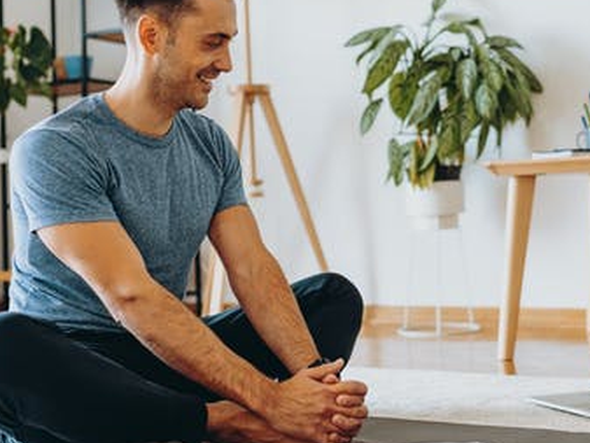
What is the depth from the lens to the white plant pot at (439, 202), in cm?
384.0
